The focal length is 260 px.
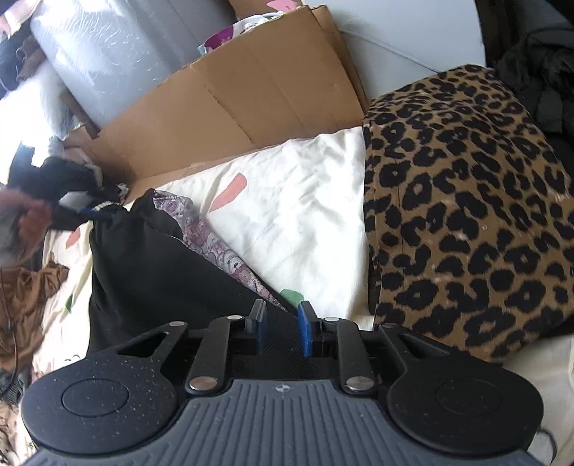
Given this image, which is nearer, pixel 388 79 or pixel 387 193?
pixel 387 193

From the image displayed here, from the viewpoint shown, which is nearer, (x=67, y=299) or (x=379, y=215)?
(x=379, y=215)

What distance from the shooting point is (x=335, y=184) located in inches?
12.46

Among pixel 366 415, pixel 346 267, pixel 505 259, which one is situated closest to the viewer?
pixel 366 415

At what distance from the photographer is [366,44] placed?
0.909ft

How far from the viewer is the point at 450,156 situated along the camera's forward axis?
0.167m

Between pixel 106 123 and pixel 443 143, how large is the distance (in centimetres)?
87.1

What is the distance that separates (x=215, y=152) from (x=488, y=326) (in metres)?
0.576

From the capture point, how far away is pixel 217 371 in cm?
6.2

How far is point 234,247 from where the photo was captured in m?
0.334

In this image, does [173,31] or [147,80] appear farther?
[147,80]

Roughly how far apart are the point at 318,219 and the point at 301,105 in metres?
0.213

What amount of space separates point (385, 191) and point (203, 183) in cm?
38.2

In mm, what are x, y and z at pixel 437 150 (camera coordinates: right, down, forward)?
(119, -72, 173)

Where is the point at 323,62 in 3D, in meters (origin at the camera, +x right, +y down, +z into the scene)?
(0.054, -0.248, 0.302)

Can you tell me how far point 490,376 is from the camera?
0.163 ft

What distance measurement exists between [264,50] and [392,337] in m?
0.381

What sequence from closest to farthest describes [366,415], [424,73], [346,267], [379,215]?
[366,415]
[379,215]
[346,267]
[424,73]

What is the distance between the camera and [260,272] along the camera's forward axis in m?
0.291

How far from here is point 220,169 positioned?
48.5cm

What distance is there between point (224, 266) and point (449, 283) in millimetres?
234

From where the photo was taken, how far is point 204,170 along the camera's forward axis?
569 millimetres

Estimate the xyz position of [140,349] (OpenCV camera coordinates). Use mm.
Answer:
(-46, 34, 73)
